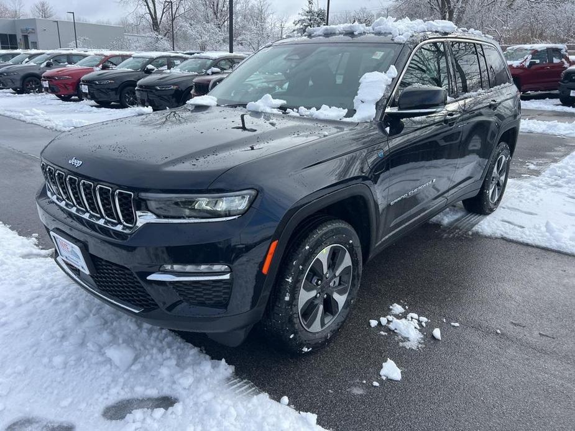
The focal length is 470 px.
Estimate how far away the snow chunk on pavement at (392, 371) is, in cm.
261.1
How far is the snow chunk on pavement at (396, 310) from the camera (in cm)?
325.4
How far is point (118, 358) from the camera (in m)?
2.56
